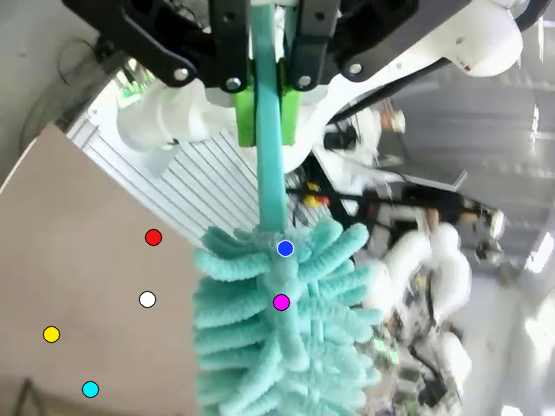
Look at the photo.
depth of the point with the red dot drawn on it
56.6 cm

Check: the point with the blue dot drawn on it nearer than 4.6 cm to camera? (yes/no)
No

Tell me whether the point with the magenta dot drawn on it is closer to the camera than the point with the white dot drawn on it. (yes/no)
Yes

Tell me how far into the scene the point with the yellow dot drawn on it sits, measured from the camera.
39.9 cm

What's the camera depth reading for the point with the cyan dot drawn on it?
45.0 cm

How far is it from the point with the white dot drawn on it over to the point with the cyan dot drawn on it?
22.7 cm

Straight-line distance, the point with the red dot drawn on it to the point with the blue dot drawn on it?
52.5 cm

